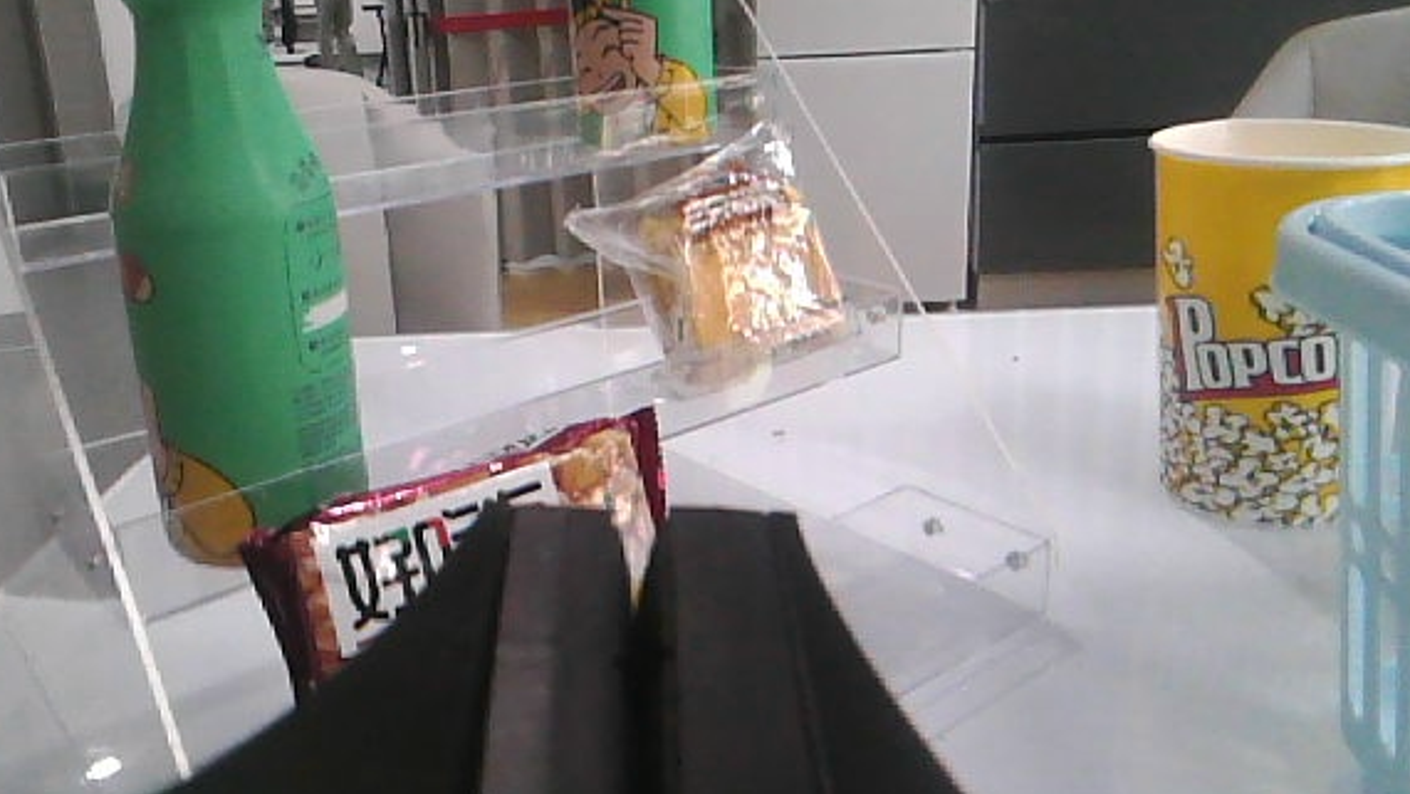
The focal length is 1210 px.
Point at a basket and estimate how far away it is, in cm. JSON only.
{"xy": [1349, 251], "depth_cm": 34.0}
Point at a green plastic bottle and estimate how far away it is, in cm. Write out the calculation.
Position in the image: (223, 206)
Opposite edges: (116, 228), (331, 194)
Span in pixels = sqrt((331 - 116)^2 + (228 - 194)^2) = 218 px
True span ≈ 6.2 cm
Depth = focal length * true span / span in pixels = 1210 * 6.2 / 218 = 34.4 cm
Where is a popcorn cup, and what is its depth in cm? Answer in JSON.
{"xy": [1250, 429], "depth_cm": 56.7}
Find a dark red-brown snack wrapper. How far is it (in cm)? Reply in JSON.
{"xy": [332, 572], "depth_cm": 34.5}
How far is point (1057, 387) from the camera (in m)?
0.77
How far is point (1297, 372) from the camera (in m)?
0.55
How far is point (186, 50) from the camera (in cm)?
34.8
